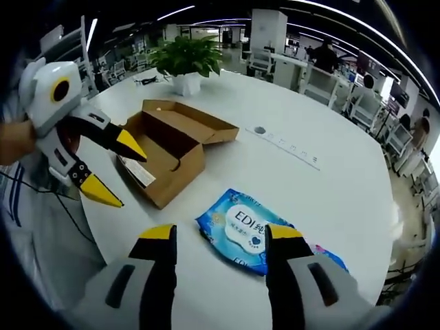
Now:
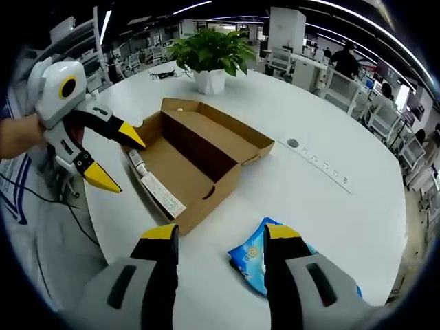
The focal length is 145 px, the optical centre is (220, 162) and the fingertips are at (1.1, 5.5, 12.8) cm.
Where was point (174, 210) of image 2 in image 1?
[148, 182]
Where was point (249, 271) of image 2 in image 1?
[214, 236]
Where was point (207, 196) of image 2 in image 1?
[174, 170]
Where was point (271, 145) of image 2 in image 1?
[235, 130]
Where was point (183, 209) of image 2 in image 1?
[153, 179]
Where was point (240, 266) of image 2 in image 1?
[205, 230]
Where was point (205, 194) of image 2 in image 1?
[173, 167]
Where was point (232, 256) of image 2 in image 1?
[198, 222]
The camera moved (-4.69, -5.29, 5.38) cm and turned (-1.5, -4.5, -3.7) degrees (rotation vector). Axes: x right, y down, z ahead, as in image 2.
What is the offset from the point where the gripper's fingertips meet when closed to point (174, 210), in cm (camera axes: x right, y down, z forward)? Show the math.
Same point in image 1: (148, 182)
Lens distortion: small
With the camera's turn undone = (148, 182) rotated by (1.5, 4.5, 3.7) degrees = (161, 173)
Parallax in y = 173 - 210 = -37 px
Pixels from centre = 173 - 162 = 11 px
Depth = (focal length × move down - pixels from centre × move ahead) / parallax = (145 × (-5.29) - 11 × 5.38) / (-37) = (-767.05 - 59.18) / (-37) = -826.23 / (-37) = 22.3 cm
Right of the camera ≈ -7.6 cm
Down from the camera ≈ 8.1 cm
Offset = (right, down, depth) - fingertips = (-7.6, 8.1, 22.3) - (1.1, 5.5, 12.8) = (-8.7, 2.6, 9.5) cm
Between the fingers? no
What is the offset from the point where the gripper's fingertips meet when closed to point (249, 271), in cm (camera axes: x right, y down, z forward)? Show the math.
Same point in image 1: (214, 236)
Lens distortion: too large to triangulate
Estimated depth ≈ 18.0 cm
Right of the camera ≈ 4.5 cm
Down from the camera ≈ 17.6 cm
Offset = (right, down, depth) - fingertips = (4.5, 17.6, 18.0) - (1.1, 5.5, 12.8) = (3.4, 12.1, 5.2) cm
Between the fingers? no
